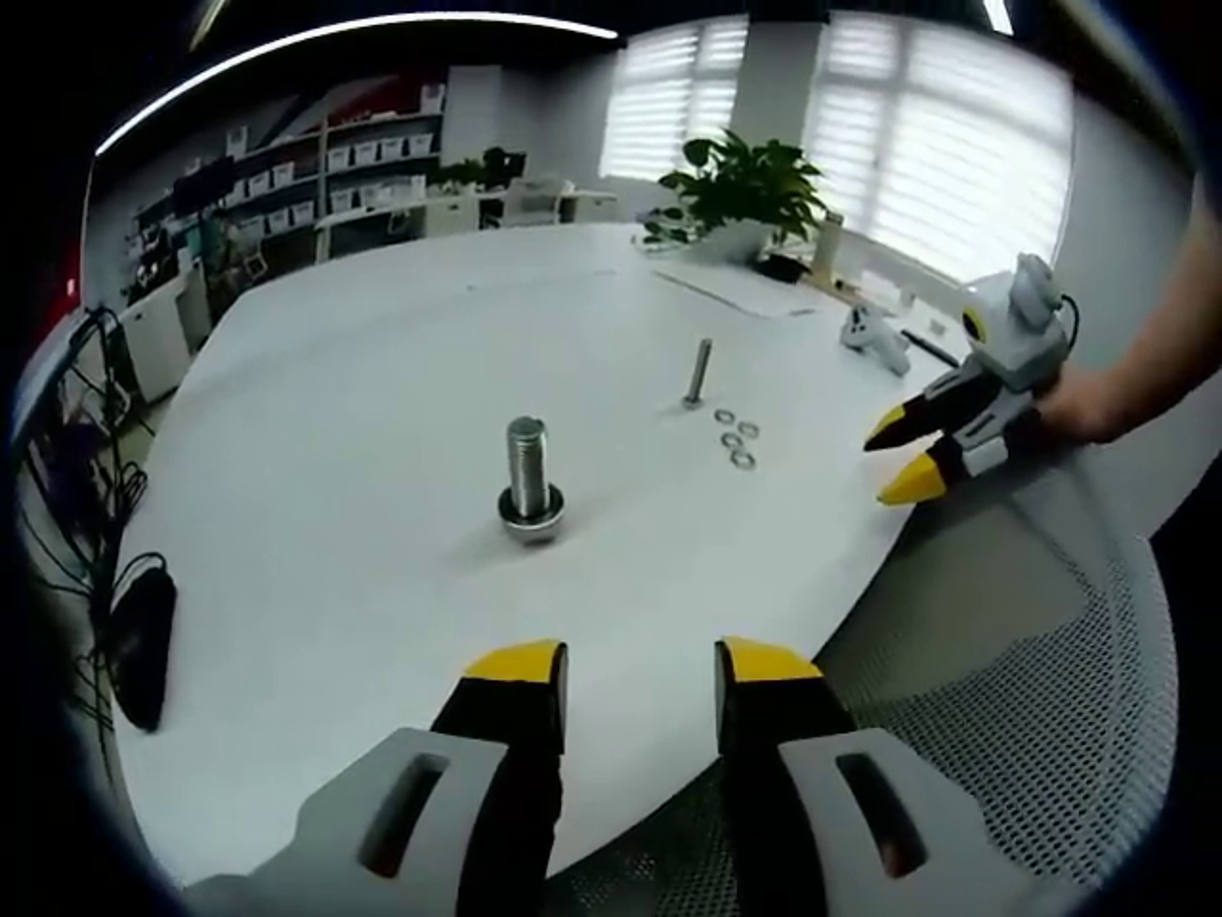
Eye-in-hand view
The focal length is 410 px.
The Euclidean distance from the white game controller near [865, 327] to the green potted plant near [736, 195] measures 53 centimeters.
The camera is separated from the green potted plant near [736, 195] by 80 centimeters.
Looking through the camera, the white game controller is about 53 centimeters away.
